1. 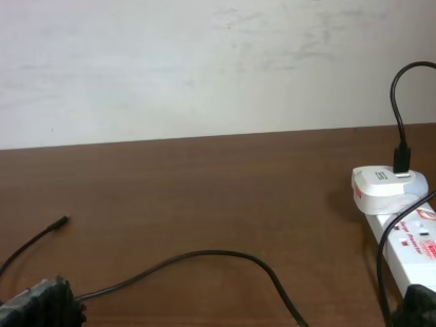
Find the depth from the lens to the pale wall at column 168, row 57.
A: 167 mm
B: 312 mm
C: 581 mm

C

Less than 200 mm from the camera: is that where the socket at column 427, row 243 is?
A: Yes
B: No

B

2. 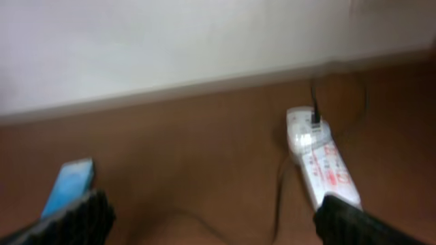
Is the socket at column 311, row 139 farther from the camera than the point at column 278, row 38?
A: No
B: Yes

A

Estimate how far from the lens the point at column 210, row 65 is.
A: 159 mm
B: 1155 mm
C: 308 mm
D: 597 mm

D

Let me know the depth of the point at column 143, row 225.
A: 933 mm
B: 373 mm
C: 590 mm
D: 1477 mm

B

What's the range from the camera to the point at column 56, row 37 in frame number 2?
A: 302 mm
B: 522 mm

B

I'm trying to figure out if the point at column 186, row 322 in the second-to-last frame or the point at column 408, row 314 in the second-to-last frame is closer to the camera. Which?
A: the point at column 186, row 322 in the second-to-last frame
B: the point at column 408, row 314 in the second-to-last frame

B

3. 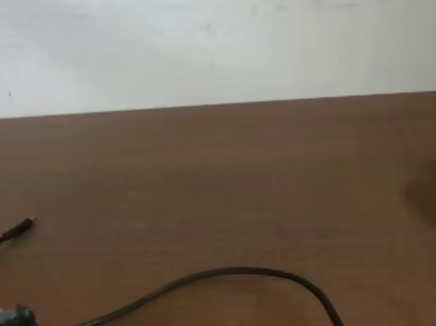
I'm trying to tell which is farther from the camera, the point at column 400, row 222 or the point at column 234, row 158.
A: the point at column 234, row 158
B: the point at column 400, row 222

A

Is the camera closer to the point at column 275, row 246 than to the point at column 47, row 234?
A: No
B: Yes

B

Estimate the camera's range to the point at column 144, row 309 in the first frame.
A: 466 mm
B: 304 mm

B

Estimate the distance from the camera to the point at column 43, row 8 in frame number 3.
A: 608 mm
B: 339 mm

A

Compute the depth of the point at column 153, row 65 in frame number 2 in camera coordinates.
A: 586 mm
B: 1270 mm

A

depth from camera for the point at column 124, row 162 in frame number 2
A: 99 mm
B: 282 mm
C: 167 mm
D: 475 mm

D

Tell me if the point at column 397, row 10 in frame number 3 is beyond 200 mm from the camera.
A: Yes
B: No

A

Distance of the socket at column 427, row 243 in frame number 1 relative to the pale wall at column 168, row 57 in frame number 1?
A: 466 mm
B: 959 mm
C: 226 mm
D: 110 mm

A

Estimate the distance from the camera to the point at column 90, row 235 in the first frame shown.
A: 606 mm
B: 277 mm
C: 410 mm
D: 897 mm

C

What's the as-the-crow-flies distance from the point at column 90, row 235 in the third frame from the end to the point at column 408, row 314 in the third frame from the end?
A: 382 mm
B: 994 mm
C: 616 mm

A

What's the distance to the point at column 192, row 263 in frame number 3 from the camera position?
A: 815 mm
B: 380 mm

B

